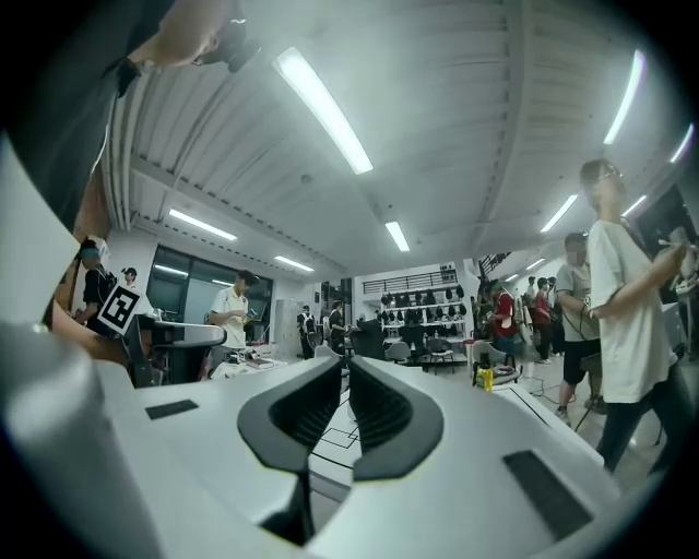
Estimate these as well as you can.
the spot at (394, 207) distance from viewpoint ... 2.53 m.
the spot at (220, 319) distance from viewpoint ... 1.36 m.
the spot at (293, 247) distance from viewpoint ... 3.46 m.
the spot at (320, 268) distance from viewpoint ... 4.64 m.
the spot at (446, 193) distance from viewpoint ... 2.14 m.
the spot at (259, 163) distance from viewpoint ... 1.60 m.
